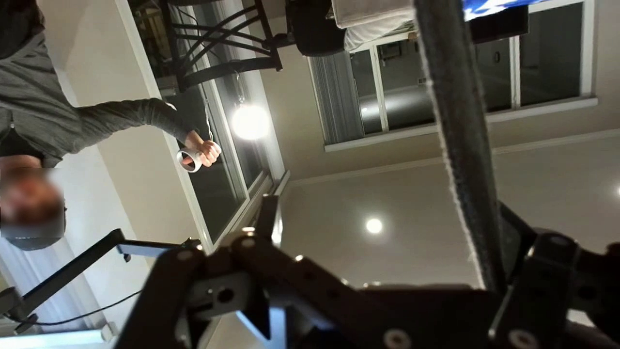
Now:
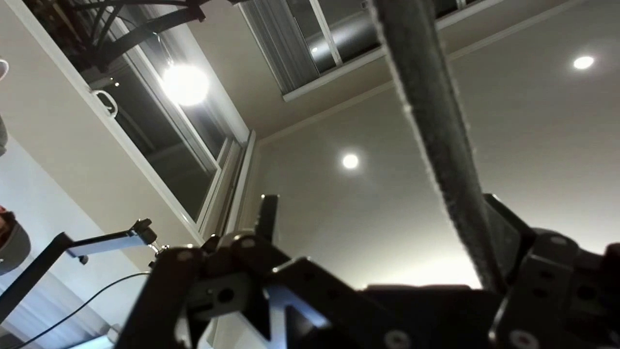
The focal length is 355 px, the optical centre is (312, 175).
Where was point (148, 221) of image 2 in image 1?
[196, 241]
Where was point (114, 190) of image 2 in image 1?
[154, 195]
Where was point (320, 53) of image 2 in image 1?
[369, 115]
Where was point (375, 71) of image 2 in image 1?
[420, 144]
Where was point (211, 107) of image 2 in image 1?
[257, 141]
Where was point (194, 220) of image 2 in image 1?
[213, 240]
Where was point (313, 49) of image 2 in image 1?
[363, 109]
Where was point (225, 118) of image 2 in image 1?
[267, 154]
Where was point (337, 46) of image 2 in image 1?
[387, 112]
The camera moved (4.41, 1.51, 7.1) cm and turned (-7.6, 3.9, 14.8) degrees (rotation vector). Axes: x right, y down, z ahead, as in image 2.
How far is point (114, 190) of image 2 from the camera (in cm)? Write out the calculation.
Match in image 1: (154, 195)
Lens distortion: small
With the camera's turn undone = (154, 195) rotated by (7.6, -3.9, -14.8) degrees = (130, 192)
Shift in x = 130 − 114 = 16 px
Pixels from centre = 130 − 312 = -182 px
Depth = (focal length × move right − pixels from centre × move ahead) / shift = (355 × 4.41 − (-182) × 7.1) / 16 = (1565.55 − (-1292.2)) / 16 = 2857.75 / 16 = 178.6 cm
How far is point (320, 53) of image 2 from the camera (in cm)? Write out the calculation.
Match in image 1: (369, 115)
Lens distortion: small
With the camera's turn undone = (369, 115) rotated by (7.6, -3.9, -14.8) degrees = (322, 56)
Shift in y = 56 − 53 = 3 px, too small to triangulate
Estimated depth ≈ 415.0 cm
